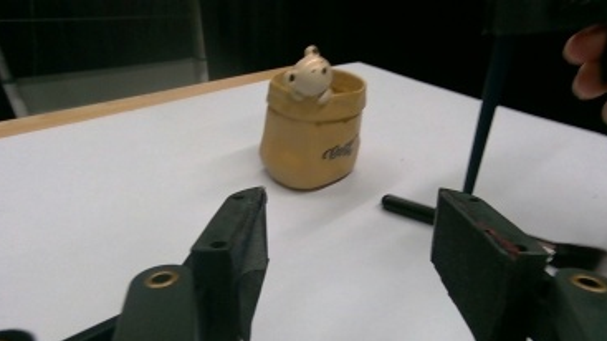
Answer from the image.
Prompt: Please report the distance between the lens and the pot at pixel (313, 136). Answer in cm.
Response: 26.2 cm.

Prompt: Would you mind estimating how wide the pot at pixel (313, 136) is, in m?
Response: 0.073 m.

